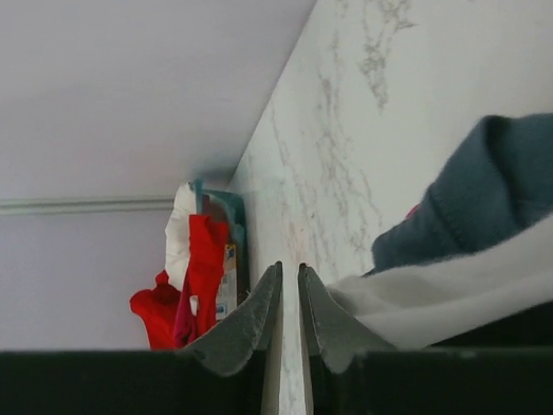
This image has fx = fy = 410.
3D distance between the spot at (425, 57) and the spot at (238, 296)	555 mm
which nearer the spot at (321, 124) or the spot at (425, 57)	the spot at (425, 57)
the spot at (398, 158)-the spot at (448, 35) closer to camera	the spot at (448, 35)
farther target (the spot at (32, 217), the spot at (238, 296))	the spot at (32, 217)
